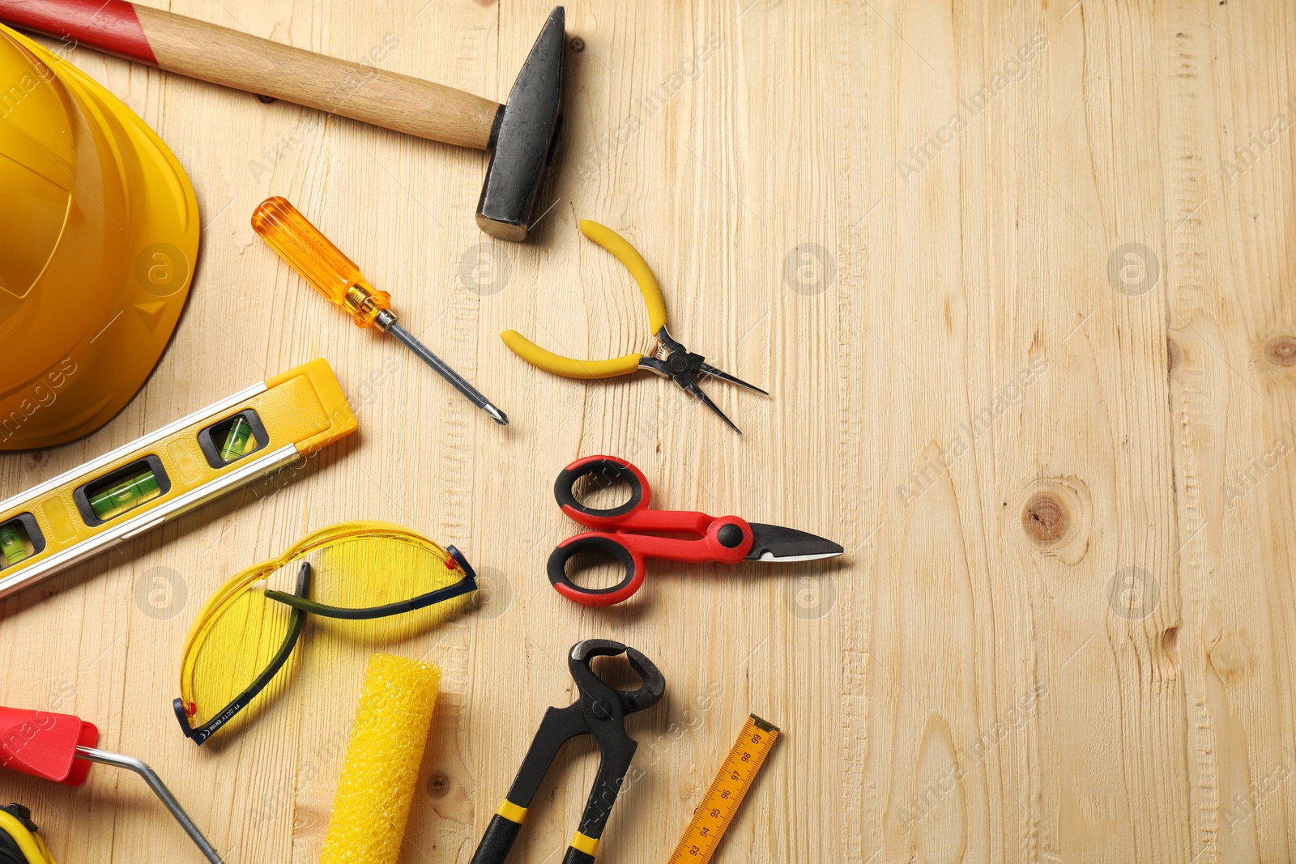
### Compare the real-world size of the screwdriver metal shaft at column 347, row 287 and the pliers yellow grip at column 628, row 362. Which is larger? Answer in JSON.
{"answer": "screwdriver metal shaft"}

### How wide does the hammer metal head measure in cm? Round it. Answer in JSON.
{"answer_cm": 3}

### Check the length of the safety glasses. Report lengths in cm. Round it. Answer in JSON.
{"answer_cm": 15}

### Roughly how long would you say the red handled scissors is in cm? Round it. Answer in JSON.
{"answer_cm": 13}

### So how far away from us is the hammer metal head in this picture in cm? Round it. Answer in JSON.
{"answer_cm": 51}

